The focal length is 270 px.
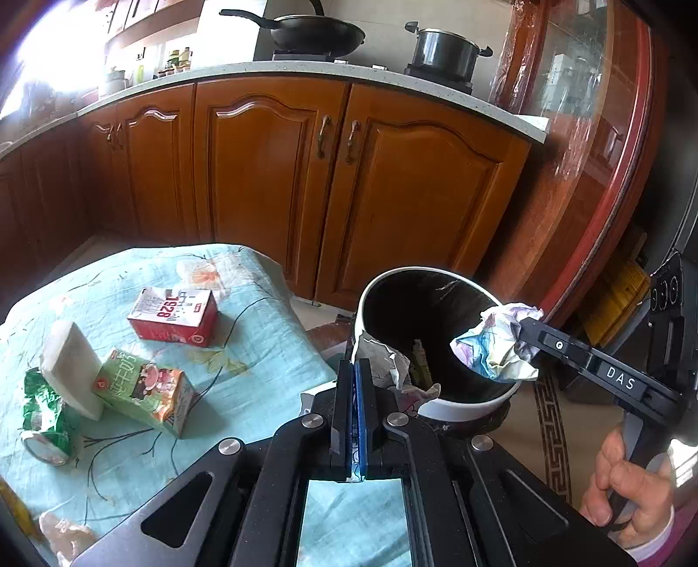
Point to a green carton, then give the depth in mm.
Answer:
(143,388), 151 mm

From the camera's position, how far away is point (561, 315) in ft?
1.413

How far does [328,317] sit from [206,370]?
70.7 centimetres

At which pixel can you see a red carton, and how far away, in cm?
(174, 311), 20.9 cm

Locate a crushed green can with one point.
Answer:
[46,414]

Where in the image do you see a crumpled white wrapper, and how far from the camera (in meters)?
(384, 357), 0.139 meters

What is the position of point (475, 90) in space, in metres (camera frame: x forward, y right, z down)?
(0.795, 0.509, -0.871)

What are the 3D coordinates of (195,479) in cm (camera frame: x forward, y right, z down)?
(4.9, -4.1, 4.7)

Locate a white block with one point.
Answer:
(69, 366)

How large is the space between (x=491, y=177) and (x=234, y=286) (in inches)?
24.07

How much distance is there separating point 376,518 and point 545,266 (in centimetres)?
64.4

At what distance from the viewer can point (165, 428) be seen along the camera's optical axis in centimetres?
14.5

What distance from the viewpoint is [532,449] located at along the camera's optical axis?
662 millimetres

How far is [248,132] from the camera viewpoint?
57.4cm

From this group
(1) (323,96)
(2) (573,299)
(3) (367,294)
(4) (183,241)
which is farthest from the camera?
(4) (183,241)

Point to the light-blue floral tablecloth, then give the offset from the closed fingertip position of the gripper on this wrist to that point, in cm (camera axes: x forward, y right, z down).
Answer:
(261, 314), offset (12.9, -9.1, -1.9)

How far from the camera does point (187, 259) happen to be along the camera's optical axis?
30.0cm

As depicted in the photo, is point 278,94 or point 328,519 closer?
point 328,519

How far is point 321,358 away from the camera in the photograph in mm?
242

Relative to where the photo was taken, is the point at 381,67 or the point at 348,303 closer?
the point at 381,67

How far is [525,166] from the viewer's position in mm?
610

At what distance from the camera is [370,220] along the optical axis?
0.696 metres

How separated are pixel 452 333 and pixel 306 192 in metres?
0.518
